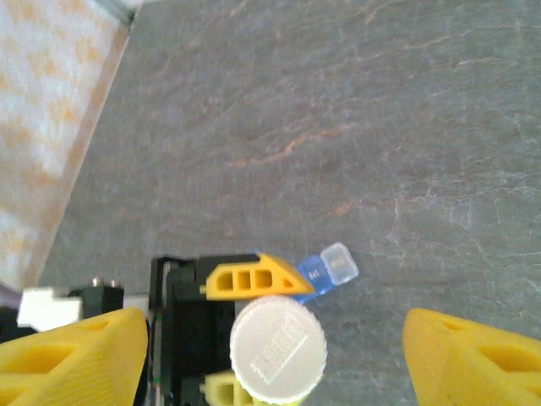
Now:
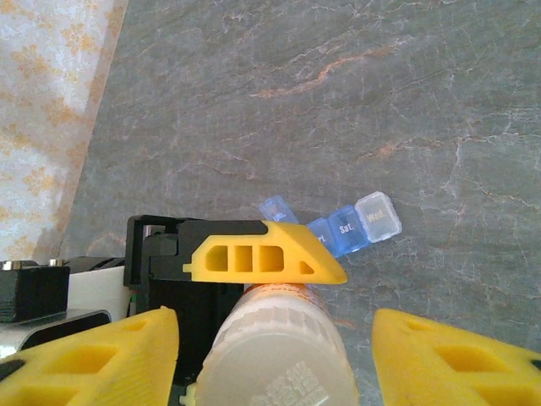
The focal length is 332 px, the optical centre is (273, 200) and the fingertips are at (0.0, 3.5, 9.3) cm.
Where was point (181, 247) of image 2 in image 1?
[198, 274]
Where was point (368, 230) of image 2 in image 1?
[332, 275]
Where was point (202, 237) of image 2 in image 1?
[213, 266]
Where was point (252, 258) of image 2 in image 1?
[250, 279]
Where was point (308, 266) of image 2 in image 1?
[289, 281]
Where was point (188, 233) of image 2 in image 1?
[203, 264]
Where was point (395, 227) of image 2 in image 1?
[353, 271]
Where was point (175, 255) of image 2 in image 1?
[193, 281]
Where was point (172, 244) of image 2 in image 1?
[190, 273]
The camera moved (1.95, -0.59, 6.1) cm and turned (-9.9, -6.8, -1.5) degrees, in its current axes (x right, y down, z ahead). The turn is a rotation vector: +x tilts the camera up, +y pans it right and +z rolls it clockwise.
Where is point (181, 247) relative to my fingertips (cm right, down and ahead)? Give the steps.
In image 1: (198, 274)
Lens distortion: small
Corrected for the turn = (198, 274) rotated by (9.9, 6.8, 1.5) degrees = (239, 213)
Disparity in x = 239 - 181 = 58 px
Pixels from centre = 239 - 273 = -34 px
Depth = (focal length * move right - pixels from centre * move ahead) / disparity = (332 * 1.95 - (-34) * 6.1) / 58 = (647.4 - (-207.4)) / 58 = 854.8 / 58 = 14.7 cm
Right of the camera = (x - centre x) * depth / focal length = (181 - 273) * 14.7 / 332 = -4.1 cm
Down from the camera = (y - centre y) * depth / focal length = (247 - 200) * 14.7 / 332 = 2.1 cm
From the fingertips = (right, down, depth) - fingertips = (-4.1, 2.1, 14.7) - (0.0, 3.5, 9.3) = (-4.1, -1.4, 5.4) cm
If I closed now, would that point be between the fingertips? no
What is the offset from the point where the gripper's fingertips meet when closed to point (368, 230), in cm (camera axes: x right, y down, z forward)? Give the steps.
In image 1: (332, 275)
Lens distortion: small, but the shift is too small to rely on once the turn is undone
Depth ≈ 28.9 cm
Right of the camera = (x - centre x) * depth / focal length = (368 - 273) * 28.9 / 332 = 8.3 cm
Down from the camera = (y - centre y) * depth / focal length = (230 - 200) * 28.9 / 332 = 2.6 cm
From the fingertips = (right, down, depth) - fingertips = (8.3, 2.6, 28.9) - (0.0, 3.5, 9.3) = (8.3, -0.9, 19.6) cm
If I closed now, would that point be between the fingertips? no
